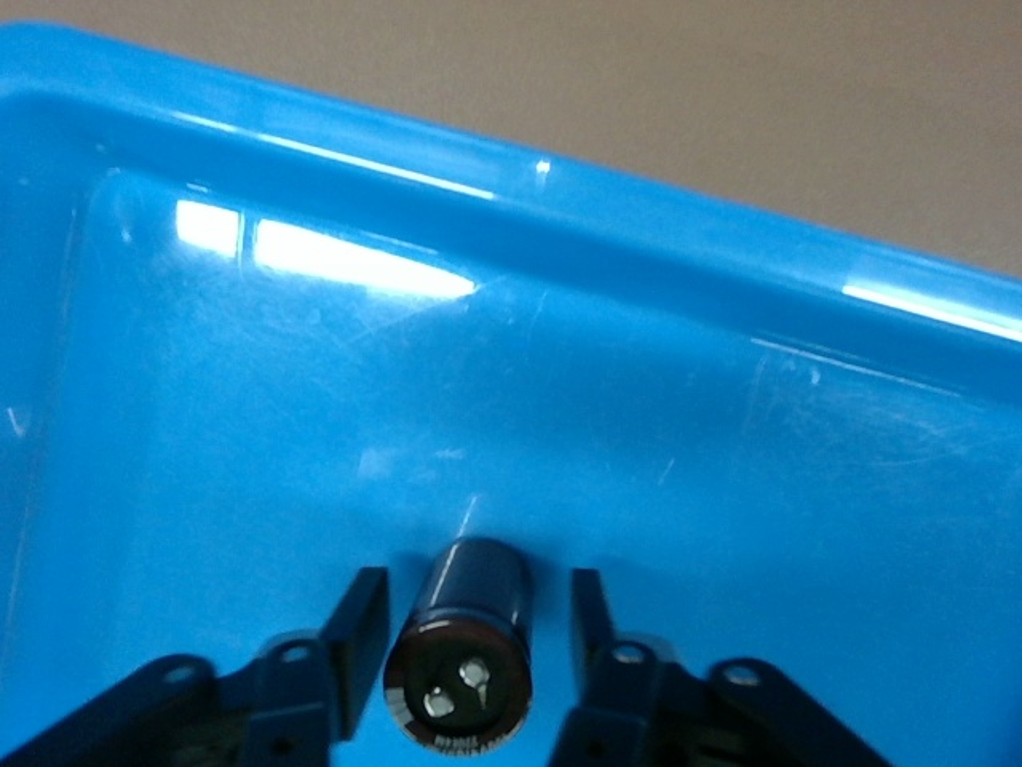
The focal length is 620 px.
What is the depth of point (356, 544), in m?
0.168
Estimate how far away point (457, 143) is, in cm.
12.7
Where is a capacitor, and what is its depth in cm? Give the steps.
Location: (463, 649)
Edges: (395, 646), (529, 646)
Size in pixels = 529 - 395 = 134 px
Real size ~ 2.7 cm
Distance from the camera = focal length * real size / size in pixels = 620 * 2.7 / 134 = 12.5 cm
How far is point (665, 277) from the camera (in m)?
0.139
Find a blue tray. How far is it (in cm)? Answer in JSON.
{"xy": [639, 416], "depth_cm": 16.1}
